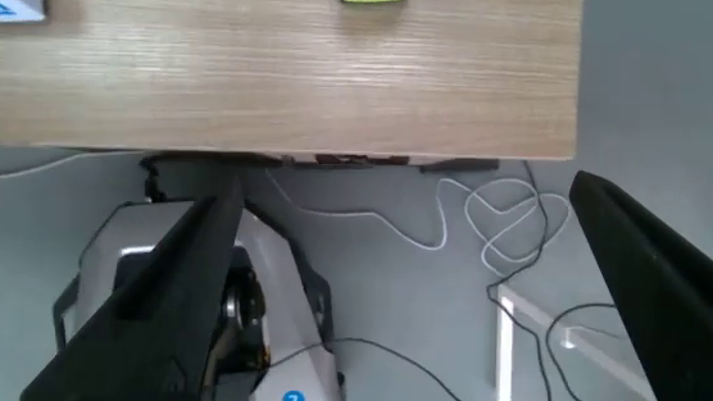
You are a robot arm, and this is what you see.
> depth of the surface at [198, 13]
The surface at [198, 13] has a depth from the camera of 37.3 centimeters.
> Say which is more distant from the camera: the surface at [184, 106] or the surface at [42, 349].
Seen from the camera, of the surface at [184, 106] and the surface at [42, 349] the further one is the surface at [42, 349].
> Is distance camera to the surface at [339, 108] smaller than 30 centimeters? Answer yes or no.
no
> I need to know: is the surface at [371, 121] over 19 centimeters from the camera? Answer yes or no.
yes
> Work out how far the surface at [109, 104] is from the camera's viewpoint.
The distance from the camera to the surface at [109, 104] comes out to 37.1 centimeters.
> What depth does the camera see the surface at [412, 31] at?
From where the picture was taken, the surface at [412, 31] is about 38.7 centimeters away.
